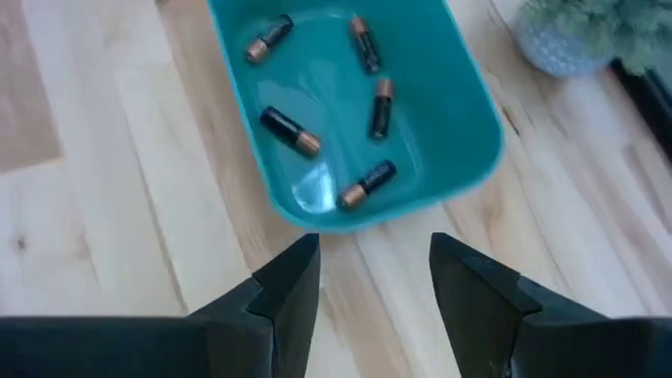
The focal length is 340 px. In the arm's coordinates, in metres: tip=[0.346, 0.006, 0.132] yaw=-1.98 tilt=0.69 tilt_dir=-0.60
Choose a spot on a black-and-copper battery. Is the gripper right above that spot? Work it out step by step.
Black-and-copper battery: pixel (383, 172)
Spot straight below the gripper: (324, 276)
Error right in the picture ≈ 0.041 m
Error up in the picture ≈ 0.074 m
Picture right, in the arm's axes = (cos(yaw), sin(yaw)) = (cos(-1.98), sin(-1.98)) = (-0.398, -0.917)
Picture up, in the arm's axes = (-sin(yaw), cos(yaw)) = (0.917, -0.398)
Move = error right · picture right + error up · picture up = 0.041 · (-0.398, -0.917) + 0.074 · (0.917, -0.398) = (0.052, -0.067) m
Goal = tip + move = (0.346, 0.006) + (0.052, -0.067) = (0.398, -0.061) m
Distance to move = √(0.052² + (-0.067)²) = 0.085 m
Lined up (within 0.02 m)? 0.085 ≥ 0.02, so no
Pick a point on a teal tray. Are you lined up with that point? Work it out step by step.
Teal tray: pixel (442, 146)
Spot straight below the gripper: (324, 276)
Error right in the picture ≈ 0.083 m
Error up in the picture ≈ 0.093 m
Picture right, in the arm's axes = (cos(yaw), sin(yaw)) = (cos(-1.98), sin(-1.98)) = (-0.398, -0.917)
Picture up, in the arm's axes = (-sin(yaw), cos(yaw)) = (0.917, -0.398)
Move = error right · picture right + error up · picture up = 0.083 · (-0.398, -0.917) + 0.093 · (0.917, -0.398) = (0.052, -0.113) m
Goal = tip + move = (0.346, 0.006) + (0.052, -0.113) = (0.398, -0.107) m
Distance to move = √(0.052² + (-0.113)²) = 0.124 m
Lined up (within 0.02 m)? 0.124 ≥ 0.02, so no
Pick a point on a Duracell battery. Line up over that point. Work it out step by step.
Duracell battery: pixel (278, 122)
Spot straight below the gripper: (324, 276)
Error right in the picture ≈ -0.038 m
Error up in the picture ≈ 0.107 m
Picture right, in the arm's axes = (cos(yaw), sin(yaw)) = (cos(-1.98), sin(-1.98)) = (-0.398, -0.917)
Picture up, in the arm's axes = (-sin(yaw), cos(yaw)) = (0.917, -0.398)
Move = error right · picture right + error up · picture up = -0.038 · (-0.398, -0.917) + 0.107 · (0.917, -0.398) = (0.113, -0.008) m
Goal = tip + move = (0.346, 0.006) + (0.113, -0.008) = (0.459, -0.002) m
Distance to move = √(0.113² + (-0.008)²) = 0.113 m
Already lined up (within 0.02 m)? 0.113 ≥ 0.02, so no
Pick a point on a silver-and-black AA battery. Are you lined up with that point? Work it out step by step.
Silver-and-black AA battery: pixel (379, 130)
Spot straight below the gripper: (324, 276)
Error right in the picture ≈ 0.039 m
Error up in the picture ≈ 0.109 m
Picture right, in the arm's axes = (cos(yaw), sin(yaw)) = (cos(-1.98), sin(-1.98)) = (-0.398, -0.917)
Picture up, in the arm's axes = (-sin(yaw), cos(yaw)) = (0.917, -0.398)
Move = error right · picture right + error up · picture up = 0.039 · (-0.398, -0.917) + 0.109 · (0.917, -0.398) = (0.084, -0.079) m
Goal = tip + move = (0.346, 0.006) + (0.084, -0.079) = (0.430, -0.073) m
Distance to move = √(0.084² + (-0.079)²) = 0.115 m
Lined up (within 0.02 m)? 0.115 ≥ 0.02, so no
